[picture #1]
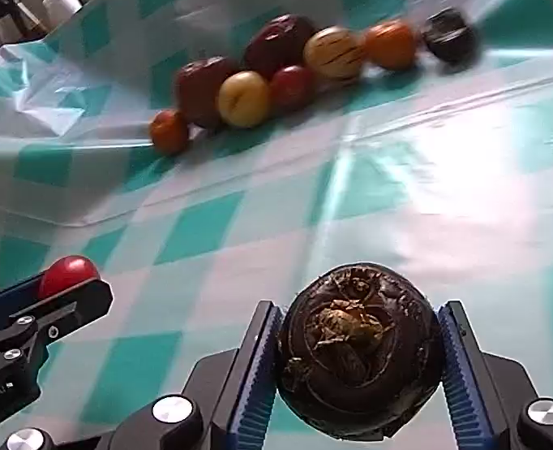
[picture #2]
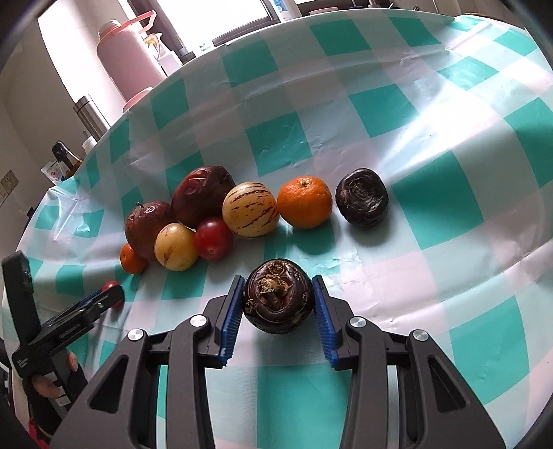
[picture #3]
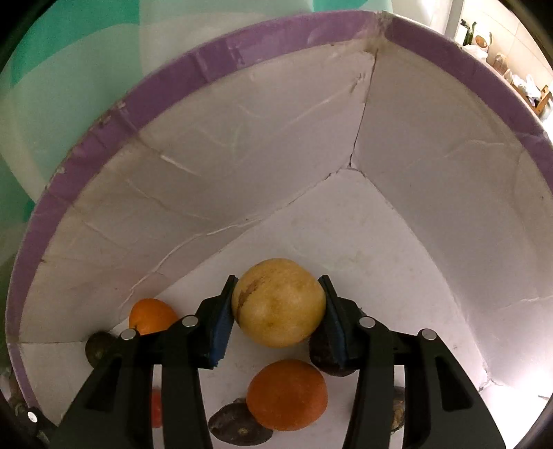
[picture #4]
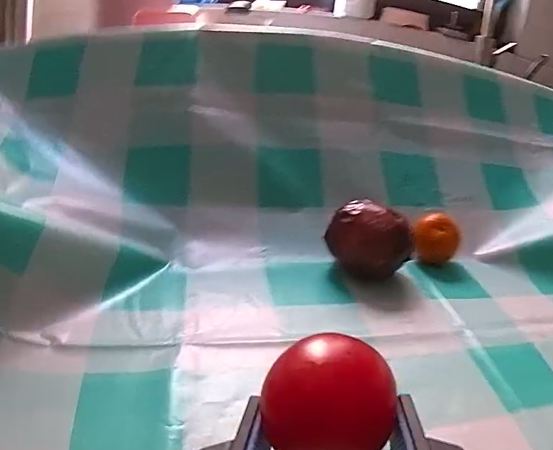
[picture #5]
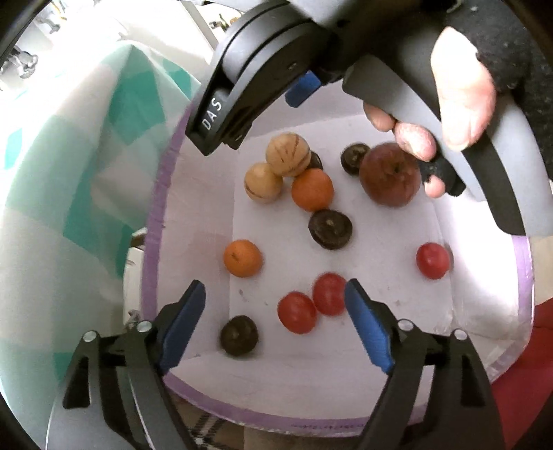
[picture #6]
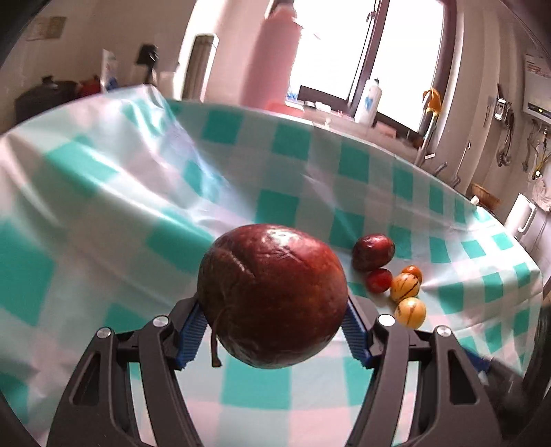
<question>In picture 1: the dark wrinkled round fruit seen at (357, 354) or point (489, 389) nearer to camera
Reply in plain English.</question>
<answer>Point (489, 389), by the look of it.</answer>
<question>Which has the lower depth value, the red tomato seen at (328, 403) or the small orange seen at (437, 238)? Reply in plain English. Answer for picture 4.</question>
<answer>The red tomato is closer to the camera.</answer>
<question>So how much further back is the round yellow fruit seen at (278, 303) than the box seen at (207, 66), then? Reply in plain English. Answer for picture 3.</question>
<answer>The round yellow fruit seen at (278, 303) is 3.6 centimeters farther back.</answer>
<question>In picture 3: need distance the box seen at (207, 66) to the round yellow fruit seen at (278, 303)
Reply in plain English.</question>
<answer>8.8 centimeters</answer>
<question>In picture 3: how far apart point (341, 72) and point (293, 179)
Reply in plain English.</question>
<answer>Somewhere around 6.8 centimeters.</answer>
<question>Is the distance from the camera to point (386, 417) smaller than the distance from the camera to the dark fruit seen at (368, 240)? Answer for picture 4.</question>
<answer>yes</answer>
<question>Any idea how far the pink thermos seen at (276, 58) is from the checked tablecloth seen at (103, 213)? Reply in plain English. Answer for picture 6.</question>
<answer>50.9 centimeters</answer>
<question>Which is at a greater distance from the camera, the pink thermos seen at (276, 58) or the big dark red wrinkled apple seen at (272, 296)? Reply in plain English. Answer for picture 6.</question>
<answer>That would be the pink thermos.</answer>
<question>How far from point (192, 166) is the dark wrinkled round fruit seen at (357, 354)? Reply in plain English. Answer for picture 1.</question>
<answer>roughly 32.0 centimeters</answer>
